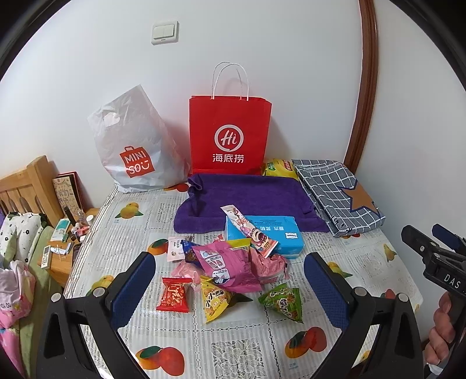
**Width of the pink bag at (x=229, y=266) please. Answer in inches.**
2.6 inches

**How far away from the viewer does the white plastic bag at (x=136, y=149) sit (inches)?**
16.8 inches

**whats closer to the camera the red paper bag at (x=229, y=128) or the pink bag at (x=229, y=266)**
the pink bag

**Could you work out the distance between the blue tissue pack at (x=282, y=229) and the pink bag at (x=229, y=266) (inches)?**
6.1 inches

